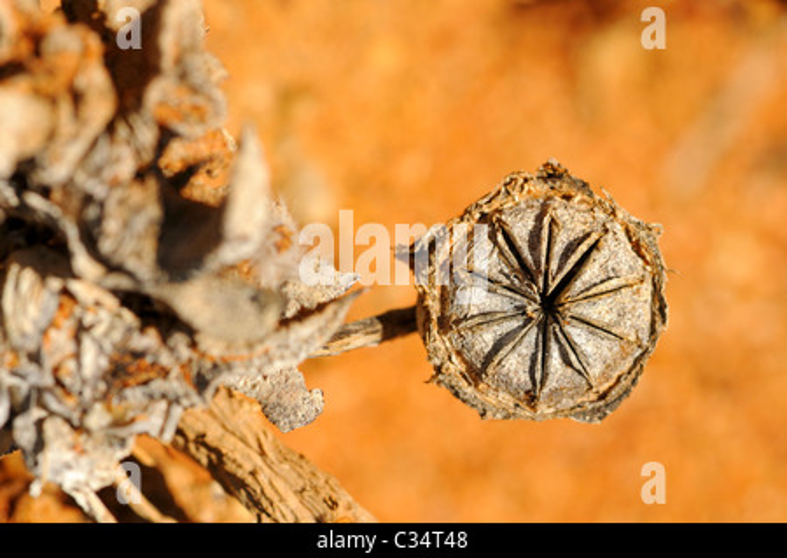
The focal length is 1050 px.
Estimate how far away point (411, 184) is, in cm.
5.7
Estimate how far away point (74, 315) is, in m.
0.04
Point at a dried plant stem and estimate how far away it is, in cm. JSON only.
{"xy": [261, 466], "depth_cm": 4.7}
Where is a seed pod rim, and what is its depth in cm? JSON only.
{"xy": [439, 296], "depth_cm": 4.3}
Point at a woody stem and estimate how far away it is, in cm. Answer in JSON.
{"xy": [371, 331], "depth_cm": 4.6}
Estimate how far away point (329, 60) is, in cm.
5.4
